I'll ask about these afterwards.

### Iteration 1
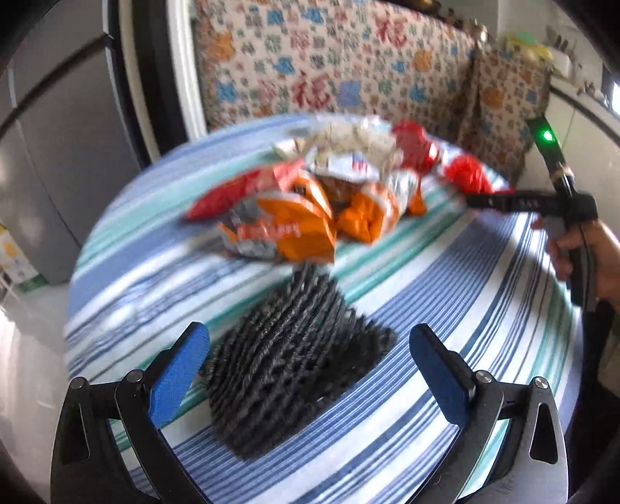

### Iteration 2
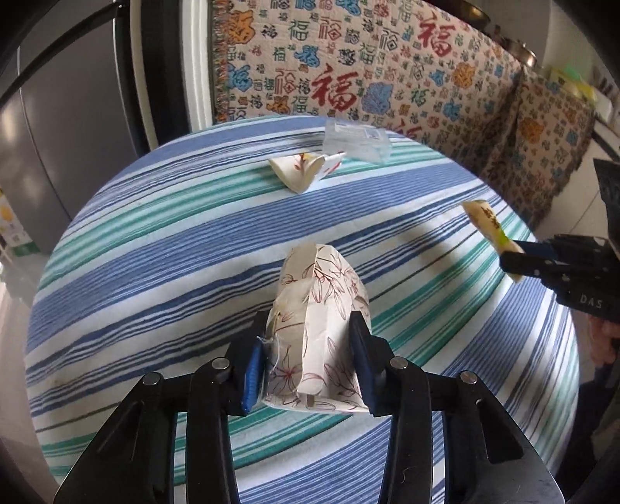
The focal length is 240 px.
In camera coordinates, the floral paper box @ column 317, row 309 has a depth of 101 millimeters.
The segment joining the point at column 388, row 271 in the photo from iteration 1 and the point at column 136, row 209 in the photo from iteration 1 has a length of 268 millimeters.
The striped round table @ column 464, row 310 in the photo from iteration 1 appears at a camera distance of 145 millimeters.
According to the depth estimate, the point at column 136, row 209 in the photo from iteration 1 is 214 millimeters from the camera.
